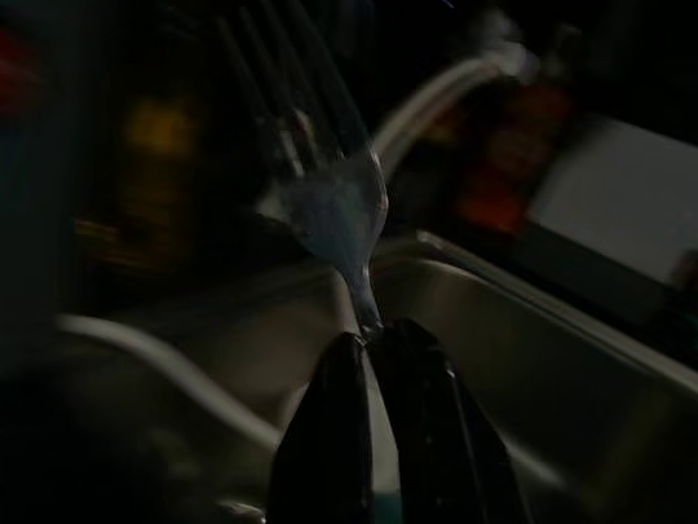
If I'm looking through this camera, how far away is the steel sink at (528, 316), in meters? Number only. 0.590
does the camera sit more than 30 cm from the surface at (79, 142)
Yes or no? no
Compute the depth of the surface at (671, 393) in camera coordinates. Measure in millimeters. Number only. 525
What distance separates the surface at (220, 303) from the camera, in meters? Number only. 0.391
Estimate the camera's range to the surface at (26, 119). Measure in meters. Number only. 0.185
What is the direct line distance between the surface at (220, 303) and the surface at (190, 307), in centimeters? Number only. 2.7
